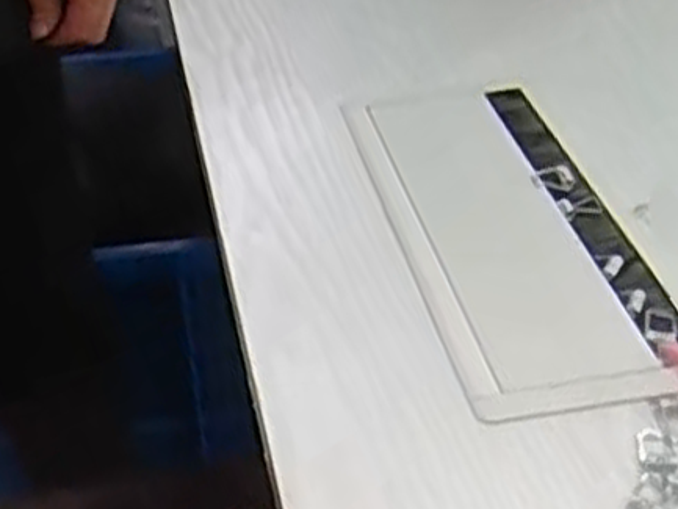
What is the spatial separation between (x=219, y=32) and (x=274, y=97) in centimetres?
10.8

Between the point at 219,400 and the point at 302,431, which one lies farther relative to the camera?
the point at 219,400

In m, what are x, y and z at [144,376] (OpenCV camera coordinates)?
(-0.218, 0.137, 1.237)

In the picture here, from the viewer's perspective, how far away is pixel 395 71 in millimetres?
732

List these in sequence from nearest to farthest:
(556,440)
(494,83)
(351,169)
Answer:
(556,440)
(351,169)
(494,83)

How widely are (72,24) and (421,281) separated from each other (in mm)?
295

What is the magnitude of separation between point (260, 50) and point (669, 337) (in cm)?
35.7

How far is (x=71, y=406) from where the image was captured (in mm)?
1233

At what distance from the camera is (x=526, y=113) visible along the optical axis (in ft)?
2.286

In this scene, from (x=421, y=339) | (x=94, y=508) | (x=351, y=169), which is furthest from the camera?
(x=94, y=508)

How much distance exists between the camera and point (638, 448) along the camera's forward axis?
476 millimetres

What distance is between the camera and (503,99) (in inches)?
28.02

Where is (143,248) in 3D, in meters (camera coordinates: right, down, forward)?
(-0.198, -0.006, 1.115)

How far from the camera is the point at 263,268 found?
577 mm

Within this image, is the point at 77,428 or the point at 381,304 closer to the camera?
the point at 381,304

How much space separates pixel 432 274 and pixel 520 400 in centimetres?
8.8

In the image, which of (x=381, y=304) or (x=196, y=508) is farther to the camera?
(x=196, y=508)

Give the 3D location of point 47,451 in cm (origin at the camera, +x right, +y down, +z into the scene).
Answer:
(-33.5, 22.7, 126.2)

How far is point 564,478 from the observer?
0.465m

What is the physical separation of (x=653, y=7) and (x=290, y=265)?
0.437 metres

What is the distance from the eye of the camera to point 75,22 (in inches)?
27.23

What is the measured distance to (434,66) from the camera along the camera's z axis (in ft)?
2.427

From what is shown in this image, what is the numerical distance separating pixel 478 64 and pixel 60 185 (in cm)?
43.1
